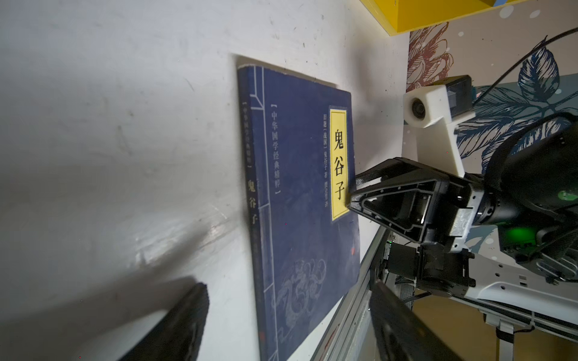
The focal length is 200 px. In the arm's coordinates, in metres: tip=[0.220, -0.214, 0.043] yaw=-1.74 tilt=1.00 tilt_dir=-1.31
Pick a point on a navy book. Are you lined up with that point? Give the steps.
Navy book: pixel (296, 113)
Where the gripper would land if lowered vertically: (235, 269)
Gap right in the image ≈ 0.043 m
Gap up in the image ≈ 0.085 m
Image right, in the arm's axes = (cos(yaw), sin(yaw)) = (cos(-1.74), sin(-1.74)) = (-0.168, -0.986)
Image up, in the arm's axes = (-sin(yaw), cos(yaw)) = (0.986, -0.168)
Move = gap right · image right + gap up · image up = 0.043 · (-0.168, -0.986) + 0.085 · (0.986, -0.168) = (0.077, -0.057) m
New position = tip + move = (0.220, -0.214) + (0.077, -0.057) = (0.297, -0.271) m
Length of the move = √(0.077² + (-0.057)²) = 0.096 m
Lined up (within 0.02 m)? 0.096 ≥ 0.02, so no
